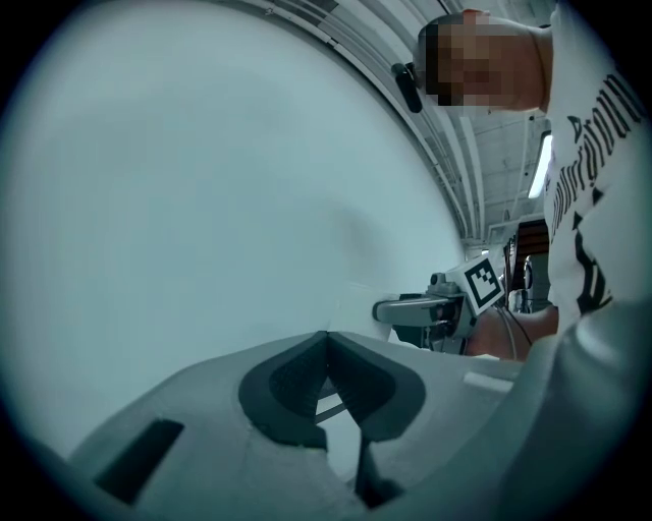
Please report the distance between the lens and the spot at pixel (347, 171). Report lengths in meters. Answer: Approx. 0.424 m.
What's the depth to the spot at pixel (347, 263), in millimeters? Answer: Approx. 384 mm.
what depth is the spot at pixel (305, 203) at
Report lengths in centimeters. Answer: Approx. 31.6 cm.
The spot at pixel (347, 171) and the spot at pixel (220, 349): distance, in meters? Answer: Approx. 0.519 m.
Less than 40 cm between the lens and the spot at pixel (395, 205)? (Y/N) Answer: N.
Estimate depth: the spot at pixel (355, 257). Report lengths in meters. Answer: Approx. 0.403 m.
